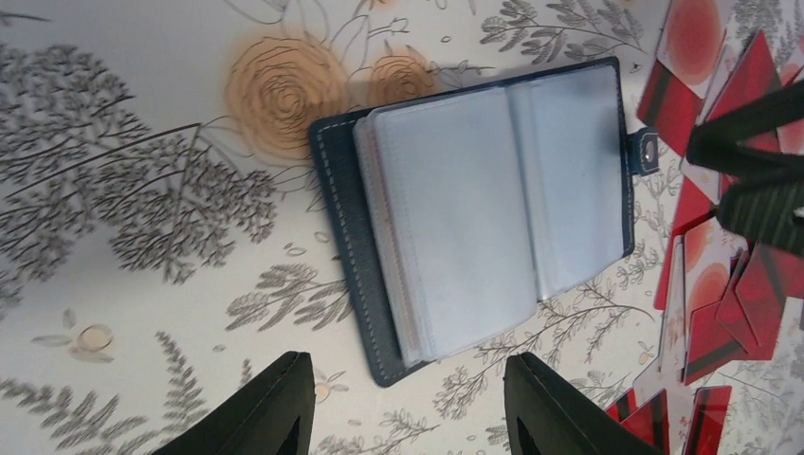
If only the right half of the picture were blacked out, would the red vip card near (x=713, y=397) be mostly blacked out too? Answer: Yes
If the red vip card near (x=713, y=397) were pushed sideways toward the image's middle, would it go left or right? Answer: Left
